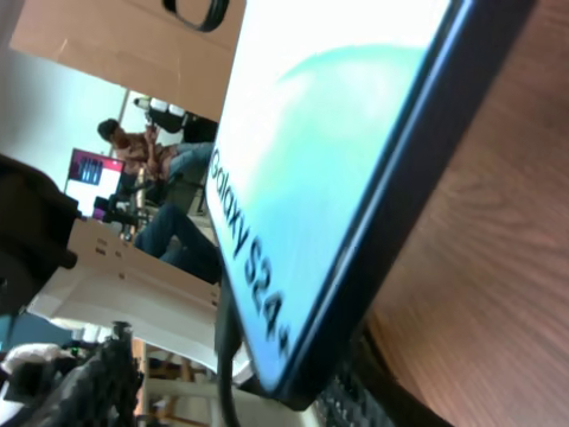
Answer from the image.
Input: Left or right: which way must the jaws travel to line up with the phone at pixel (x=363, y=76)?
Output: right
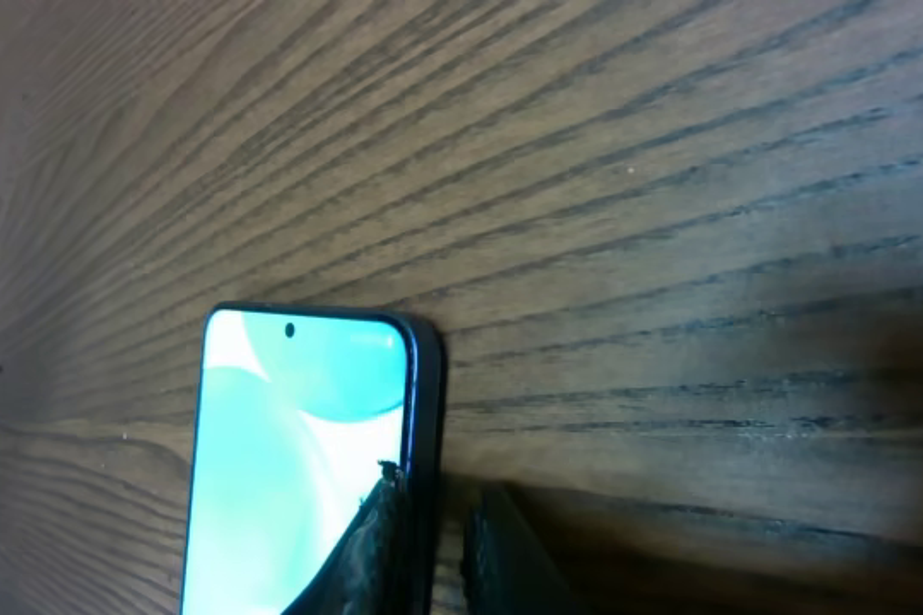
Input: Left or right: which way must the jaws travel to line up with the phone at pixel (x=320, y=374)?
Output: left
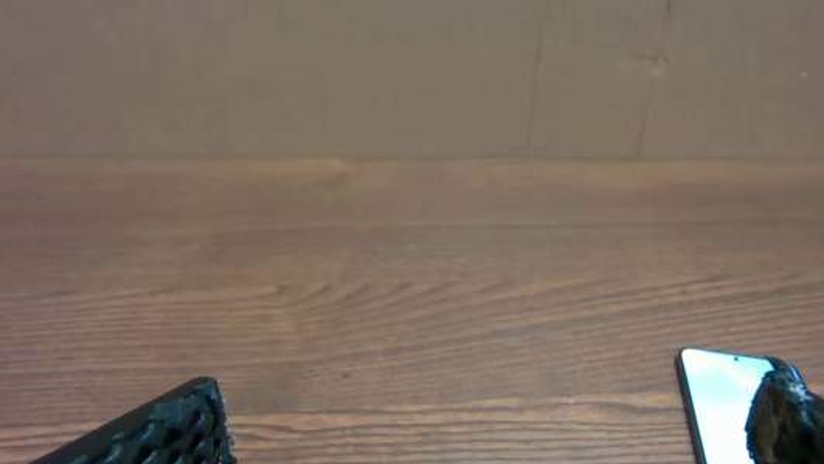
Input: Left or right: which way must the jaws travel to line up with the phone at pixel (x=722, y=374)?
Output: right
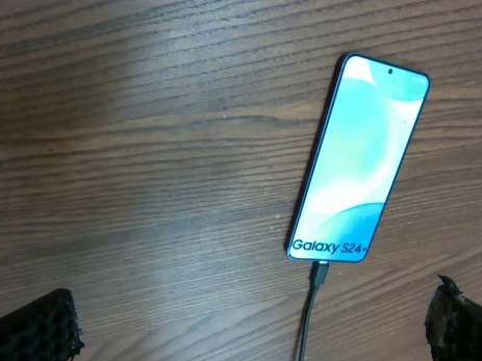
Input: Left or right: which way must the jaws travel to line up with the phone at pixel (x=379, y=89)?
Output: right
